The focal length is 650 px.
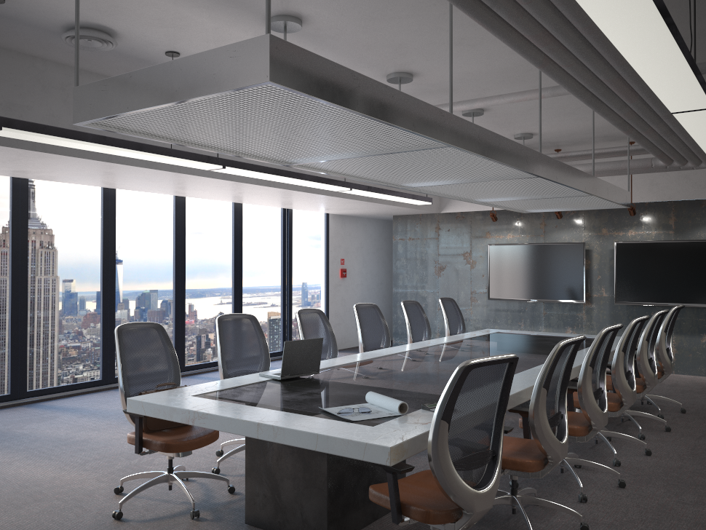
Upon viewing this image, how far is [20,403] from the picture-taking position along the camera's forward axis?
728 cm

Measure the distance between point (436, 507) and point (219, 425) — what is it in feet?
4.13

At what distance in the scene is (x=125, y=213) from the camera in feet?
27.9

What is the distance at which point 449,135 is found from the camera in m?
3.88

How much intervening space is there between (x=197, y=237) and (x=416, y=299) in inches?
171

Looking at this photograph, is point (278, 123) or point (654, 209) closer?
point (278, 123)

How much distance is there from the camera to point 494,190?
6342 millimetres

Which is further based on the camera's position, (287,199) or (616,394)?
(287,199)

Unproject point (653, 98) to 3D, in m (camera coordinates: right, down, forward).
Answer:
(2.22, -1.23, 4.75)

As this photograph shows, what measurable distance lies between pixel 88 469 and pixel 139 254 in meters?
4.16

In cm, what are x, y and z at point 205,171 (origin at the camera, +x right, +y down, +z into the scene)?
(-161, -103, 707)

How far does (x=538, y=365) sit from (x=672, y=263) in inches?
203

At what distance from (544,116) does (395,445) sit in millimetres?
5790

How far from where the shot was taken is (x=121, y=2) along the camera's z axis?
4378 mm

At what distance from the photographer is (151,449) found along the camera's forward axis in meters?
4.10

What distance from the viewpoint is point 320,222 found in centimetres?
1183

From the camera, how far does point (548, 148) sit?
31.7 ft

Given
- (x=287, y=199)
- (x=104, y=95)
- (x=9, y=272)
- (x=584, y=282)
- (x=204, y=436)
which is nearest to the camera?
(x=104, y=95)

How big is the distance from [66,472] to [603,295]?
7.98 m

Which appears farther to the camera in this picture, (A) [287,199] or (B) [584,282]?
(B) [584,282]

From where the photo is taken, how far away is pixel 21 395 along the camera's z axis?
7374 mm

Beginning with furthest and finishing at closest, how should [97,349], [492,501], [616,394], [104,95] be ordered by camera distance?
[97,349] → [616,394] → [104,95] → [492,501]

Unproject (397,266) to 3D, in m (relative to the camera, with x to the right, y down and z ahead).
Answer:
(0.84, 0.03, 12.13)
